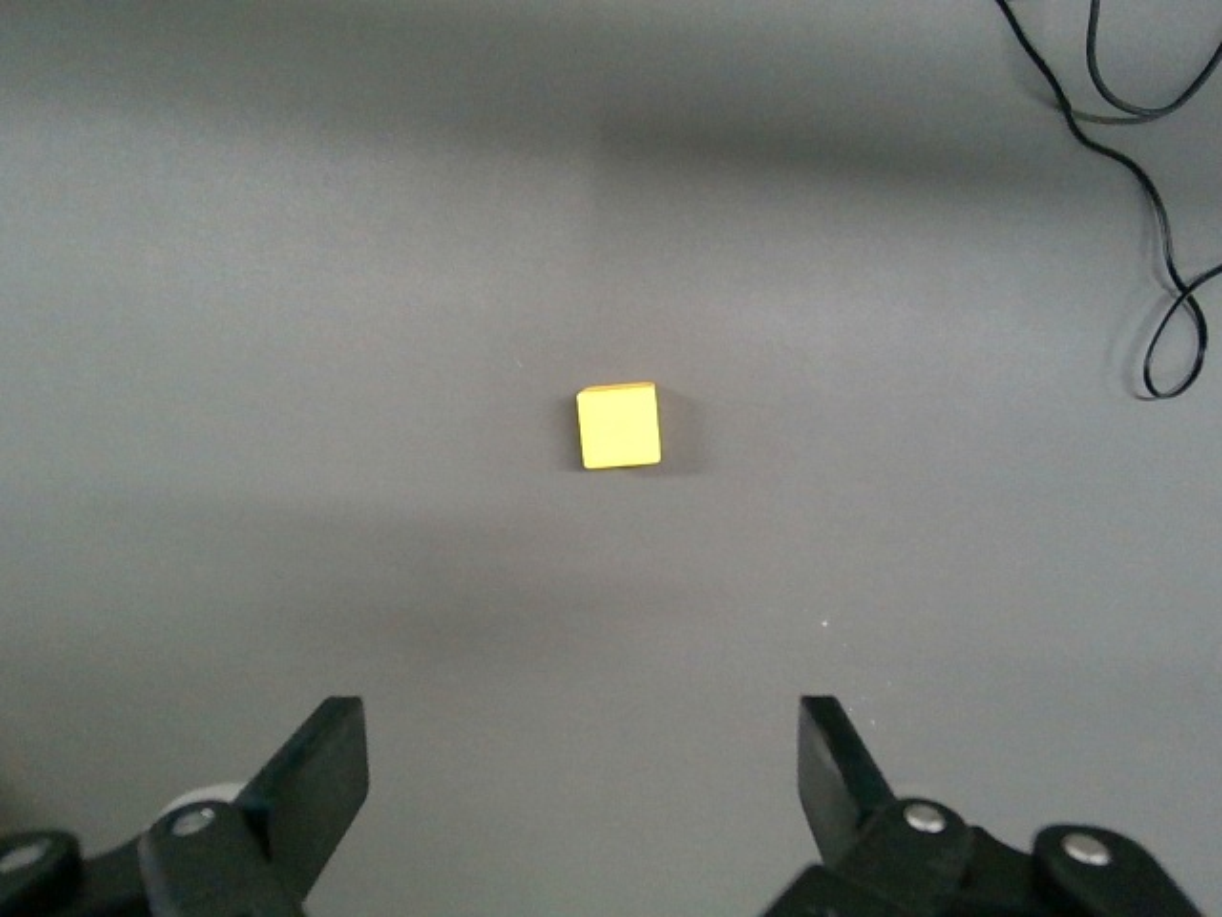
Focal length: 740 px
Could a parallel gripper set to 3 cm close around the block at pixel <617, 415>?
No.
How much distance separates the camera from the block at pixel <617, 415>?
47.3 cm.
